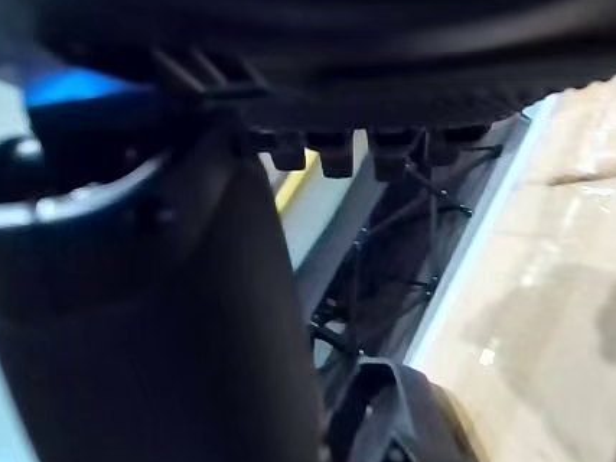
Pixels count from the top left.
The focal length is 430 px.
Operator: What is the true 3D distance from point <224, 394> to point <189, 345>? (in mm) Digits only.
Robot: 9
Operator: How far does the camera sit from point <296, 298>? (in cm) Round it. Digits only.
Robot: 7
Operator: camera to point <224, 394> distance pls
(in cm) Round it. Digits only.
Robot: 6
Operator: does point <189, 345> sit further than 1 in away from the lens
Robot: Yes
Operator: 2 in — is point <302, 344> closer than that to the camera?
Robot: No
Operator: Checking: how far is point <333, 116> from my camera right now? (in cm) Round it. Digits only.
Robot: 6
